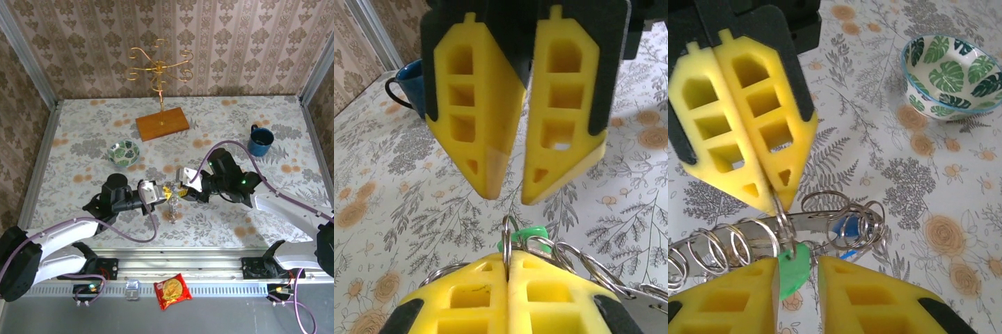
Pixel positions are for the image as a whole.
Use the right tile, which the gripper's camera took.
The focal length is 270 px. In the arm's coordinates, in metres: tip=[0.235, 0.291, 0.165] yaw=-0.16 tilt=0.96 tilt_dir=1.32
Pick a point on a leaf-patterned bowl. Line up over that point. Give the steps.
Leaf-patterned bowl: at (954, 73)
Spot straight below the gripper: (773, 300)
Gap right in the image ≈ 0.224 m
Gap up in the image ≈ 0.260 m
Image right, in the arm's axes = (cos(yaw), sin(yaw)) = (cos(-0.16), sin(-0.16)) = (0.987, -0.159)
Image up, in the arm's axes = (-sin(yaw), cos(yaw)) = (0.159, 0.987)
Move = gap right × image right + gap up × image up = 0.224 × (0.987, -0.159) + 0.260 × (0.159, 0.987) = (0.262, 0.221) m
Target = tip + move = (0.235, 0.291) + (0.262, 0.221) = (0.497, 0.512) m
Distance to move = √(0.262² + 0.221²) = 0.343 m
Lined up before the move (within 0.02 m)? 0.343 ≥ 0.02, so no
